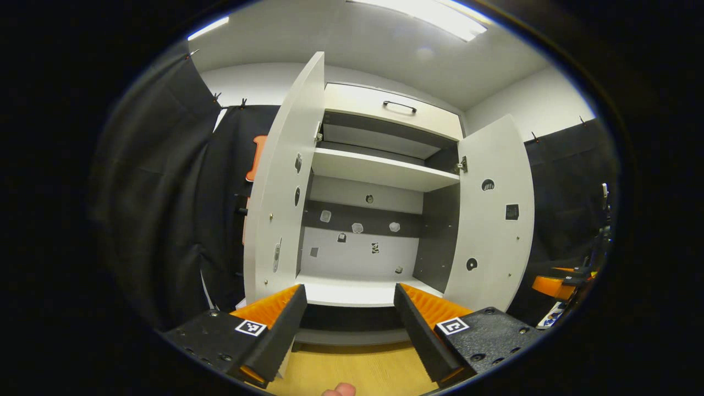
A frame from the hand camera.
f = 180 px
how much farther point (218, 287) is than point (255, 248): 0.54 metres.
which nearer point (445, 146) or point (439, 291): Point (439, 291).
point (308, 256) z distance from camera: 0.76 metres.
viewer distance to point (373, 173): 0.64 metres.
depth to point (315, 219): 0.78 metres.
